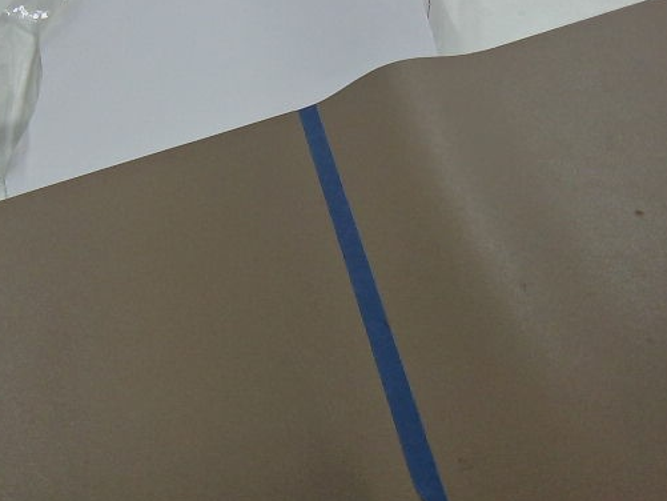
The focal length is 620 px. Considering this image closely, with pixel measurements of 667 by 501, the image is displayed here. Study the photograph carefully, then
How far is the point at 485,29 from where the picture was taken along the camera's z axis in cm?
48.9

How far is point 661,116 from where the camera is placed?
0.293 metres

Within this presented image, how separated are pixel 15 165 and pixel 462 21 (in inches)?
14.77

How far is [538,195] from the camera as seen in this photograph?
11.11 inches

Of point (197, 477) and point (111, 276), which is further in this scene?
point (111, 276)

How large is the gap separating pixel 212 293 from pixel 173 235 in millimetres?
41

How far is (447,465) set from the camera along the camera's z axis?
23.2 centimetres

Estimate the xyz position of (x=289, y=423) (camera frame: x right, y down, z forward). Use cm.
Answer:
(-1.8, 6.9, 24.9)

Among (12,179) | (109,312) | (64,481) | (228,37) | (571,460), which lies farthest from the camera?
(228,37)

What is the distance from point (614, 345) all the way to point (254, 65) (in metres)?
0.350

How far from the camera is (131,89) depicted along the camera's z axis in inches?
19.68

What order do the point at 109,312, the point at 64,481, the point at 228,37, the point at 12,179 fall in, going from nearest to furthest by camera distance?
1. the point at 64,481
2. the point at 109,312
3. the point at 12,179
4. the point at 228,37

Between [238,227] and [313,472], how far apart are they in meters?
0.120

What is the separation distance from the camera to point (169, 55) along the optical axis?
0.512 m

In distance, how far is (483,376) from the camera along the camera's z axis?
246 millimetres

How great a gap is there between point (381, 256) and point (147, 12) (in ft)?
1.286

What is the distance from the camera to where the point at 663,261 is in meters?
0.259

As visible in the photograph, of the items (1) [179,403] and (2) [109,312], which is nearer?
(1) [179,403]

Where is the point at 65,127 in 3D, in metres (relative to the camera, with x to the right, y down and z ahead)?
(-0.218, -0.100, 0.492)

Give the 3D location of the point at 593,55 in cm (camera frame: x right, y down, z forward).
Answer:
(13.1, -9.9, 31.8)

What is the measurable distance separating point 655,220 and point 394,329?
120 millimetres

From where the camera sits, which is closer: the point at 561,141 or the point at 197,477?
the point at 197,477

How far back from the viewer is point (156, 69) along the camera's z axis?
0.506m
